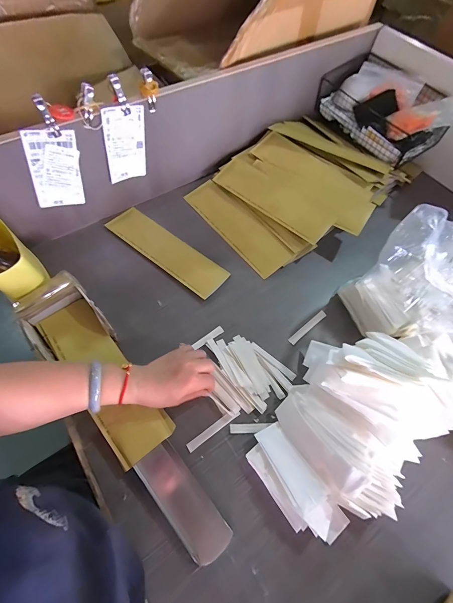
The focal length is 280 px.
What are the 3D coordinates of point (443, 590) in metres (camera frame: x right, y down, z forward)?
(0.273, 0.364, 0.356)

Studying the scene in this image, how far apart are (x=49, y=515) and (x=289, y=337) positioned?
1.292ft

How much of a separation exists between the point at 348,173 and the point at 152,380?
1.856 ft

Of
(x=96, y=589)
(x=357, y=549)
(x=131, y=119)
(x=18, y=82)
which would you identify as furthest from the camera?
(x=18, y=82)

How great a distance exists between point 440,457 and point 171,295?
506 mm

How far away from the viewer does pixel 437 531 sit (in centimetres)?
38.7

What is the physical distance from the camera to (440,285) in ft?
1.242

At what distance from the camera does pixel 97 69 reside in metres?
0.775

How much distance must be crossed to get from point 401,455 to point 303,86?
73.1 centimetres

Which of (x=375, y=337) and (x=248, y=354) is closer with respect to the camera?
(x=375, y=337)

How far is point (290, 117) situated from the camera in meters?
0.691

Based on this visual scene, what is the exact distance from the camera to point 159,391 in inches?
14.88

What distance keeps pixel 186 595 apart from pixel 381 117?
0.899 metres

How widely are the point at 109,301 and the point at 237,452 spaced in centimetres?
34.1

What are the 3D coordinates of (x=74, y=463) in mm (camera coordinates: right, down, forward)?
(-243, 259, 450)

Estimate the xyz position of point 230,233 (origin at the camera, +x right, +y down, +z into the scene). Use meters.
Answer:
(0.008, -0.148, 0.612)

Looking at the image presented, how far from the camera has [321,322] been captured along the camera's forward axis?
1.747 ft

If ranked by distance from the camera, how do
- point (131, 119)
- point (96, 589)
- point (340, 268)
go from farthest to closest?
1. point (340, 268)
2. point (131, 119)
3. point (96, 589)

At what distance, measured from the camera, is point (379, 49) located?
0.672m

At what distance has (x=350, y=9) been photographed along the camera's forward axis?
0.629 m

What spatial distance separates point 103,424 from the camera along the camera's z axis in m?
0.406

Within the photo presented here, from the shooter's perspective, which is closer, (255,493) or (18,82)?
(255,493)

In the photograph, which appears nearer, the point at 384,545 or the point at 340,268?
the point at 384,545
